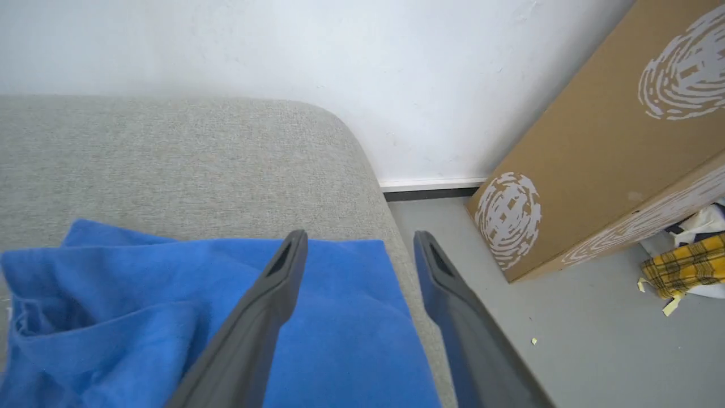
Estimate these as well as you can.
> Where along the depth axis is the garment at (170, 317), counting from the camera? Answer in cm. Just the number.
13.7
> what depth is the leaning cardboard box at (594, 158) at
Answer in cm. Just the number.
47.0
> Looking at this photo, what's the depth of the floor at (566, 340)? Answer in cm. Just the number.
60.5
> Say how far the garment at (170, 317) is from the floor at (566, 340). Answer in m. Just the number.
0.767
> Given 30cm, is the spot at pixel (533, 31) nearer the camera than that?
no
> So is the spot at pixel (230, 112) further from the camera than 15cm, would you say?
yes
